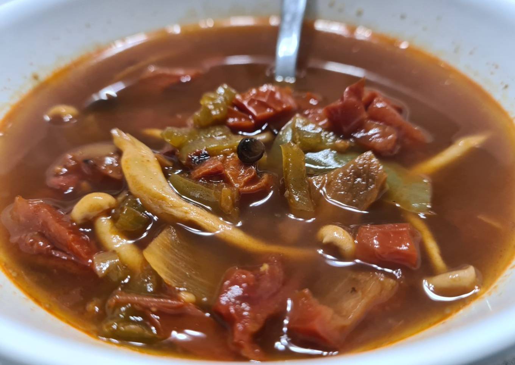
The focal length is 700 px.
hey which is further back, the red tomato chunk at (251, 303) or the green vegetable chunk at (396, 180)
I'd go with the green vegetable chunk.
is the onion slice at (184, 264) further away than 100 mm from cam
yes
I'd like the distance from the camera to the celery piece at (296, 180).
The depth is 195 mm.
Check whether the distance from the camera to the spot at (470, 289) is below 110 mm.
no
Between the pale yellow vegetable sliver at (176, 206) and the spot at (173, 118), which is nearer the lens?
The pale yellow vegetable sliver at (176, 206) is closer.
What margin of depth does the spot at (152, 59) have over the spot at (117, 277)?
by 88 mm
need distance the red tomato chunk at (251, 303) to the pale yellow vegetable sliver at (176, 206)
Around 37 mm.
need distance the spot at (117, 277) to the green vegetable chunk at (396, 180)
Estimated: 84 mm.
